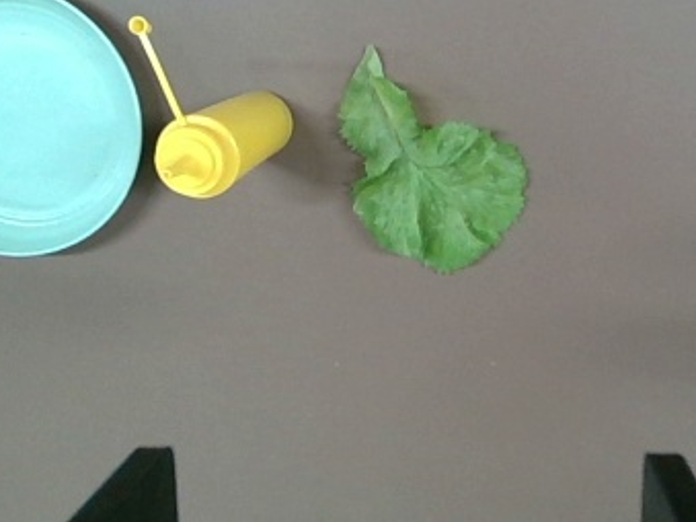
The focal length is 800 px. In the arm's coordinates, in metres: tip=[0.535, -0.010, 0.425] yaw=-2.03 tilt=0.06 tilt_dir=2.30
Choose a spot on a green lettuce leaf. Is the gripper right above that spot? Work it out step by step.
Green lettuce leaf: at (438, 194)
Going straight down, the gripper lands at: (462, 165)
Gap right in the image ≈ -0.018 m
Gap up in the image ≈ -0.021 m
Image right, in the arm's axes = (cos(yaw), sin(yaw)) = (cos(-2.03), sin(-2.03)) = (-0.443, -0.896)
Image up, in the arm's axes = (-sin(yaw), cos(yaw)) = (0.896, -0.443)
Move = gap right · image right + gap up · image up = -0.018 · (-0.443, -0.896) + (-0.021) · (0.896, -0.443) = (-0.011, 0.025) m
New position = tip + move = (0.535, -0.010) + (-0.011, 0.025) = (0.524, 0.015) m
Length of the move = √((-0.011)² + 0.025²) = 0.027 m
Lined up (within 0.02 m)? 0.027 ≥ 0.02, so no
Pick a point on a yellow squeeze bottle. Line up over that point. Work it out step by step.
Yellow squeeze bottle: at (206, 148)
Going straight down, the gripper lands at: (462, 165)
Gap right in the image ≈ -0.135 m
Gap up in the image ≈ 0.032 m
Image right, in the arm's axes = (cos(yaw), sin(yaw)) = (cos(-2.03), sin(-2.03)) = (-0.443, -0.896)
Image up, in the arm's axes = (-sin(yaw), cos(yaw)) = (0.896, -0.443)
Move = gap right · image right + gap up · image up = -0.135 · (-0.443, -0.896) + 0.032 · (0.896, -0.443) = (0.088, 0.107) m
New position = tip + move = (0.535, -0.010) + (0.088, 0.107) = (0.623, 0.097) m
Length of the move = √(0.088² + 0.107²) = 0.139 m
Lined up before moving (within 0.02 m)? 0.139 ≥ 0.02, so no
